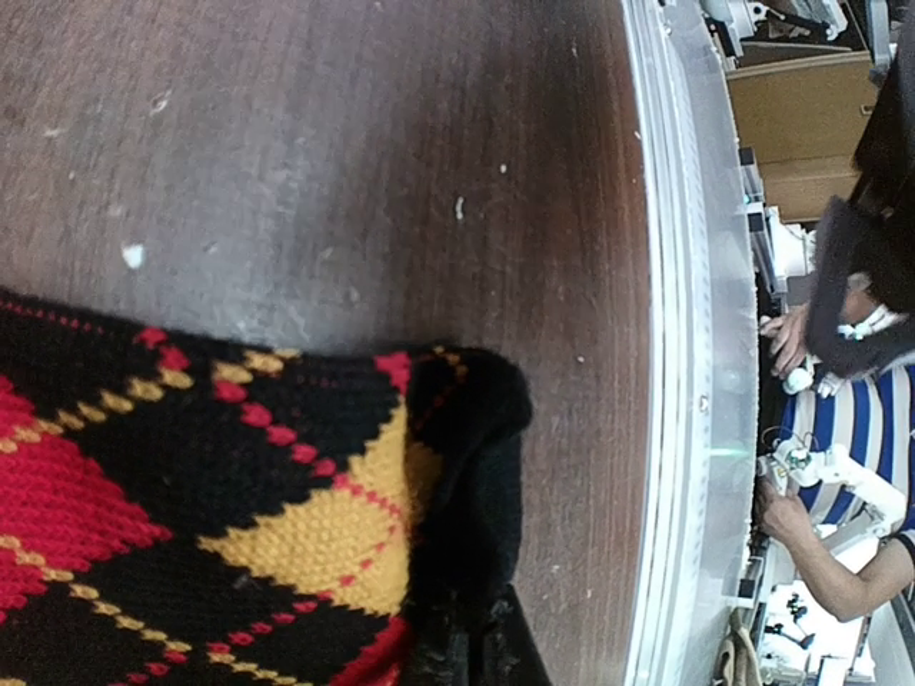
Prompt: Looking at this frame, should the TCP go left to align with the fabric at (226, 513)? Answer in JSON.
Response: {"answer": true}

